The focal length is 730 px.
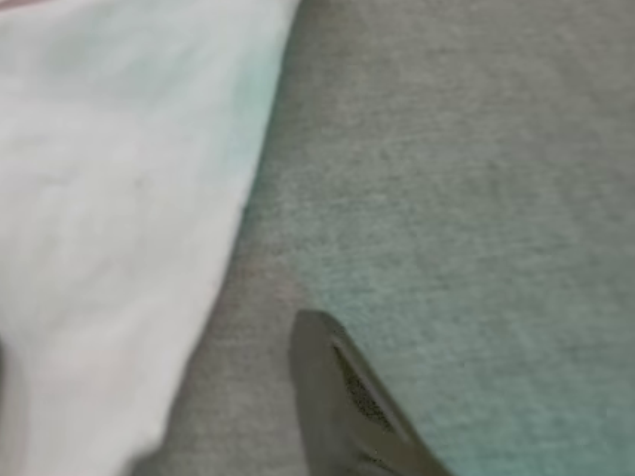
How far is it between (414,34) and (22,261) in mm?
82

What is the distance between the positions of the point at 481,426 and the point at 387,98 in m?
0.059

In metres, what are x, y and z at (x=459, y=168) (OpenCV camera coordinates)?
(0.021, -0.010, 0.121)

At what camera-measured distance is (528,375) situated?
0.100m

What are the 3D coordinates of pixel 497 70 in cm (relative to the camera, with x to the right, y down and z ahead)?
(2.9, -2.8, 13.7)

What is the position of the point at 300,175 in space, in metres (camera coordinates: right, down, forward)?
(-0.003, -0.010, 0.118)

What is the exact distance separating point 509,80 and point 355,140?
1.17 inches

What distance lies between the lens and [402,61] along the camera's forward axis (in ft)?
0.450

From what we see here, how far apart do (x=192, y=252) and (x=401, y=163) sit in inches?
1.46

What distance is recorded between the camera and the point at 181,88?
11.9cm

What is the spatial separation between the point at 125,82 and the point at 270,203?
1.30 inches

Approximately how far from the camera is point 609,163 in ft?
0.407

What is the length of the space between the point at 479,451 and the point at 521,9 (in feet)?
0.291

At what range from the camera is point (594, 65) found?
0.456 ft

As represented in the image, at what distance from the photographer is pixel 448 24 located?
0.145 meters

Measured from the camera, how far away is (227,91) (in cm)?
11.8

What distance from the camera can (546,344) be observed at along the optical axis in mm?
103

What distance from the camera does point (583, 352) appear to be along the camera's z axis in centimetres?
10.3
